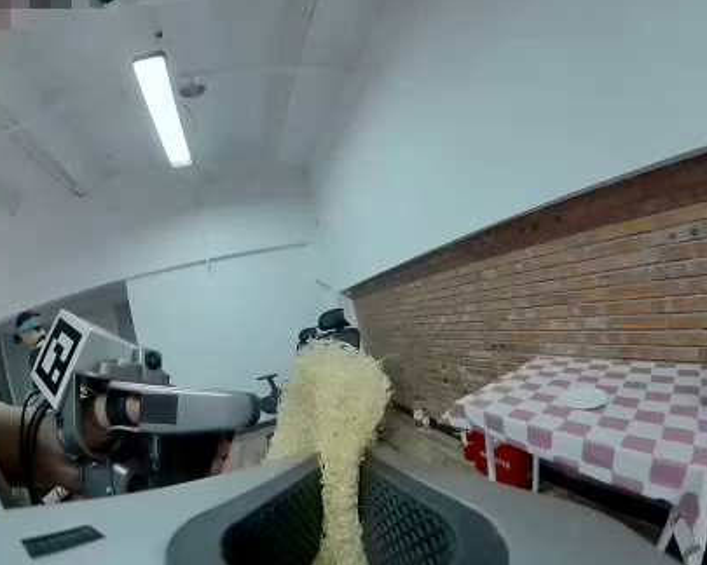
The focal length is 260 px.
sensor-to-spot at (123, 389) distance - 0.13 m
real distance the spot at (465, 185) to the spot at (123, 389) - 1.50 m
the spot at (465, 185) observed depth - 1.30 m
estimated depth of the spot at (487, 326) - 1.46 m
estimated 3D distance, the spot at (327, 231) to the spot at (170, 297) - 2.06 m
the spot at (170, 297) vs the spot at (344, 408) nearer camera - the spot at (344, 408)
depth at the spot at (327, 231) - 3.30 m
